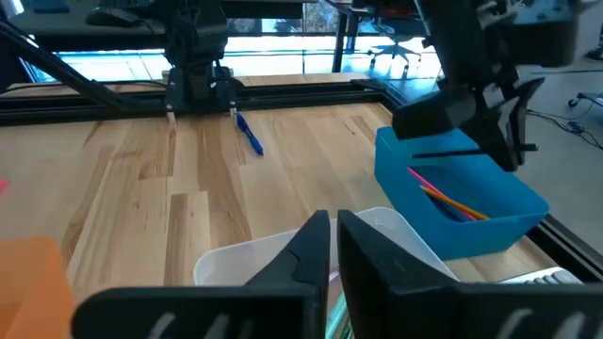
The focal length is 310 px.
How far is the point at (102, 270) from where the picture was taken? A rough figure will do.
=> 29 cm
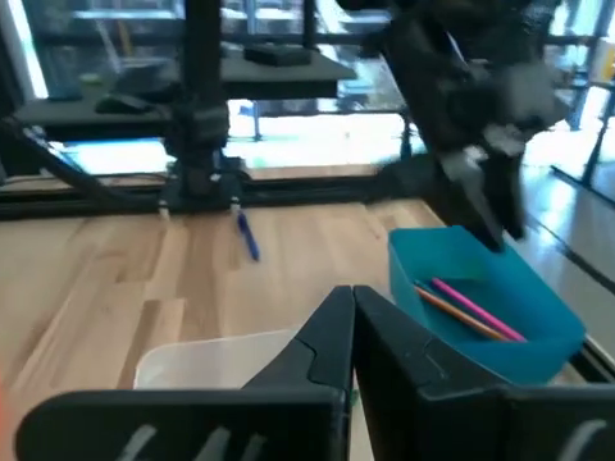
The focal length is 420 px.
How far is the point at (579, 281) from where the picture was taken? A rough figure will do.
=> 198 cm
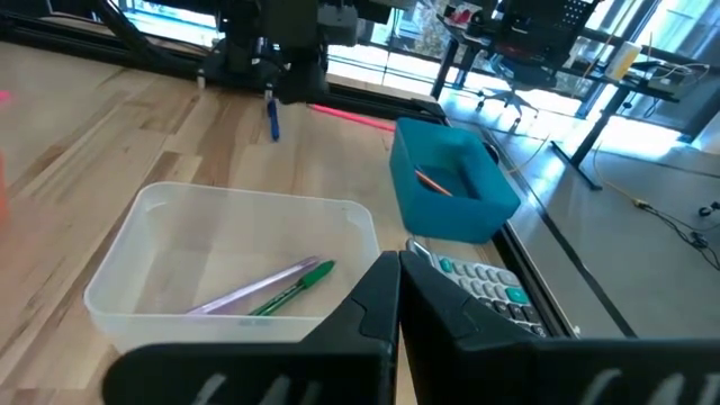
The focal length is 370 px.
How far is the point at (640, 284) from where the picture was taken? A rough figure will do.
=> 201 cm
